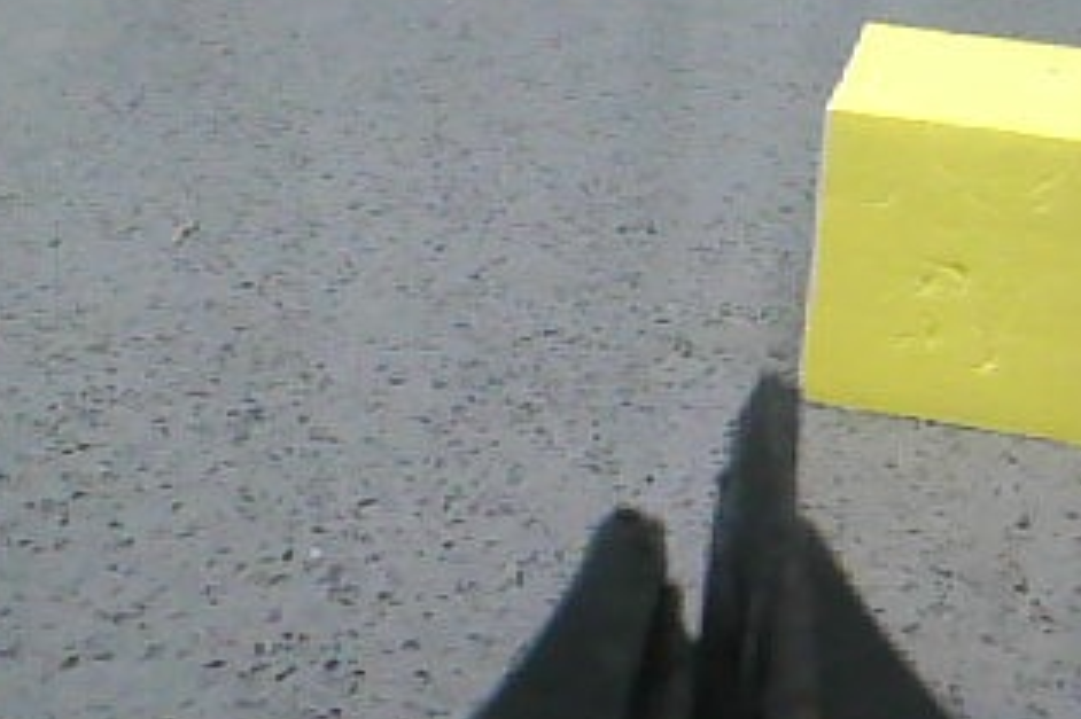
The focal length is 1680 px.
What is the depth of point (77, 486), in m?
0.289
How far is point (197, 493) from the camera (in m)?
0.289
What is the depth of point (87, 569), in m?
0.268
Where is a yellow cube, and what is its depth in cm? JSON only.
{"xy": [986, 159], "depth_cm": 30.5}
